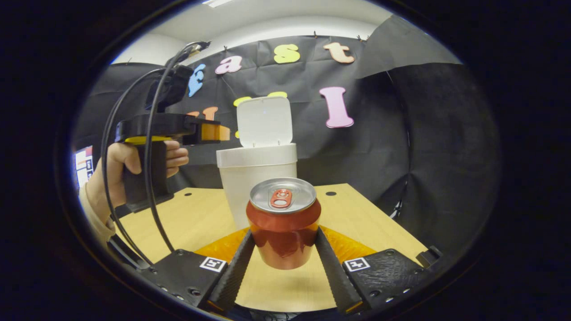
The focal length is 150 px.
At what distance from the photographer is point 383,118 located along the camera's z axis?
2.279ft

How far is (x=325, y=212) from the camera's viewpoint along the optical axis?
0.489m

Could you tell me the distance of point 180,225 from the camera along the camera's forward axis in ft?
1.284

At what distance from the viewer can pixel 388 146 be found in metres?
0.706

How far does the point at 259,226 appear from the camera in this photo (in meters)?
0.097

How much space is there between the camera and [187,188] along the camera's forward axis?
89.2 centimetres

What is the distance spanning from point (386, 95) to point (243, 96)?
37.63 inches

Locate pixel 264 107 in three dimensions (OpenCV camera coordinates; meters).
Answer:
(-0.072, -0.213, 0.470)

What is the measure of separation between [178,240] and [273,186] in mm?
473

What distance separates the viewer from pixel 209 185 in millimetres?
903

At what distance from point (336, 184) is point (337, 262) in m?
0.791

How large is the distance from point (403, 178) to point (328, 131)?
24.34 inches

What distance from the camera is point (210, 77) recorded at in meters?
0.858

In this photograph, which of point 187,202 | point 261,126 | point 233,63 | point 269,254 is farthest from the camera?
point 233,63

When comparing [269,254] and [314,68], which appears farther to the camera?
[314,68]

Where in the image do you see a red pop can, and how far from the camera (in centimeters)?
(283, 223), 9.3 centimeters

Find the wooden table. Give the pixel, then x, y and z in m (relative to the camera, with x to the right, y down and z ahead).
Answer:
(190, 218), at (-0.406, 0.277, 0.463)

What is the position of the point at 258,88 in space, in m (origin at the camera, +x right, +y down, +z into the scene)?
(-0.179, -0.552, 0.832)

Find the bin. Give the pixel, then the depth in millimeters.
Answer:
[258, 173], 314 millimeters

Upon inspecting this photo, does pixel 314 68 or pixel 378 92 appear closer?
pixel 378 92
